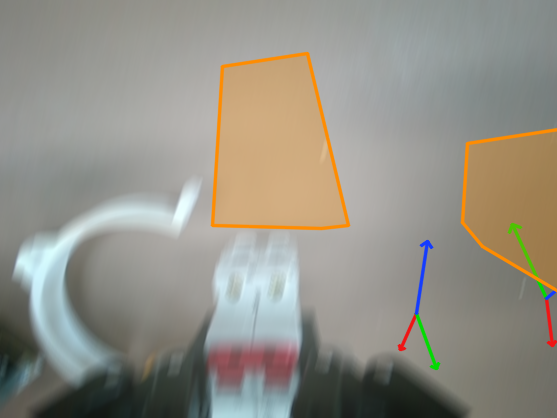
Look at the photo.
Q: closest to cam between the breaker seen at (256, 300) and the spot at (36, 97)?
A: breaker seen at (256, 300)
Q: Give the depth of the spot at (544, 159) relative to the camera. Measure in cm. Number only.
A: 19.3
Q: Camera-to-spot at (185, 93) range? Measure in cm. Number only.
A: 17.6
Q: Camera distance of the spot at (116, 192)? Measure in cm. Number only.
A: 18.8
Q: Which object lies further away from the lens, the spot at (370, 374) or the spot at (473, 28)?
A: spot at (473, 28)
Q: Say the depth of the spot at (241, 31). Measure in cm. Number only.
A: 16.9
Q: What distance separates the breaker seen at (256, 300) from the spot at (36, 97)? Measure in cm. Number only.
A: 15.5
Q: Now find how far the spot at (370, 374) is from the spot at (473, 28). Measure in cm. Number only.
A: 17.6
